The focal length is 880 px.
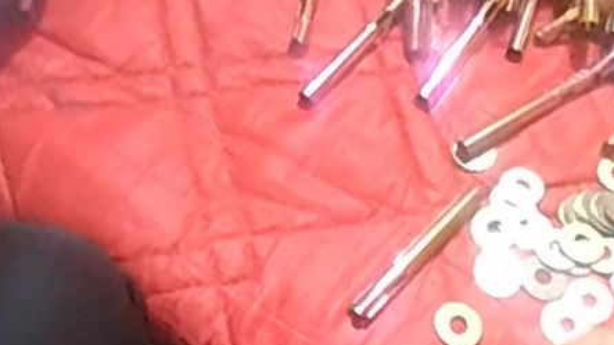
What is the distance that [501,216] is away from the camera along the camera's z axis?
424mm

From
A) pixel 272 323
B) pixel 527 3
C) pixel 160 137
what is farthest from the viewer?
pixel 527 3

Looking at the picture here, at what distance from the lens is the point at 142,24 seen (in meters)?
0.480

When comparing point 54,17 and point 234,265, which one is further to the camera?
point 54,17

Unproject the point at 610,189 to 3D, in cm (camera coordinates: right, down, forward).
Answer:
(15.3, 0.8, 43.5)

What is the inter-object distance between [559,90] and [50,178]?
0.851 ft

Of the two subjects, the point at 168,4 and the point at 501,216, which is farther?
the point at 168,4

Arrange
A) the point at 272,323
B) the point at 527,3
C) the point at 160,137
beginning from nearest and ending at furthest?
1. the point at 272,323
2. the point at 160,137
3. the point at 527,3

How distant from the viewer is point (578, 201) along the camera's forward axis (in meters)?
0.427

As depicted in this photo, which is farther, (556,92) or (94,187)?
(556,92)

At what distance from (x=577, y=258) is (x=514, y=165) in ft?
0.188

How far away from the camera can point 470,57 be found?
1.544 feet

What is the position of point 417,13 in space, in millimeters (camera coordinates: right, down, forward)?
(61, -87, 479)

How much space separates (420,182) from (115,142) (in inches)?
5.89

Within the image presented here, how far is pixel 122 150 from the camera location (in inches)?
17.03

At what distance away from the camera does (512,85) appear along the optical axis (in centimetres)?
46.5

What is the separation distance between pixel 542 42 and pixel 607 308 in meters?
0.159

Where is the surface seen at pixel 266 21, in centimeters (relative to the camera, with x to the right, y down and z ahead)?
(-2.2, -8.3, 48.4)

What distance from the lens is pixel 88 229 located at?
0.412m

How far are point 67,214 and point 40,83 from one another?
3.13 inches

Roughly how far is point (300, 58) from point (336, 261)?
0.125 m

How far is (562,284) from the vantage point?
1.332ft

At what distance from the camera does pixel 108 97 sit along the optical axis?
0.455 metres
